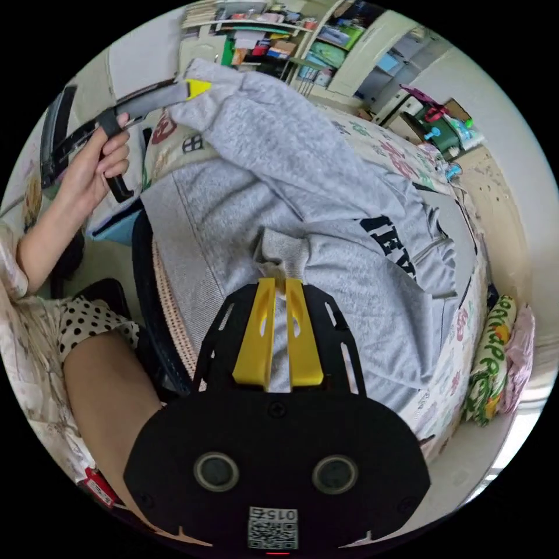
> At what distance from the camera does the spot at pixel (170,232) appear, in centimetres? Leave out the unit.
29.2
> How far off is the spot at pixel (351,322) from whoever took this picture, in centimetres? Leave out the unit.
33.4
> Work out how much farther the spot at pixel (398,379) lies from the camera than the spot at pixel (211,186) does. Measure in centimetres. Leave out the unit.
6.2
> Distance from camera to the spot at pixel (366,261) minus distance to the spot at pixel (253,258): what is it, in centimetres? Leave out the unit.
7.9
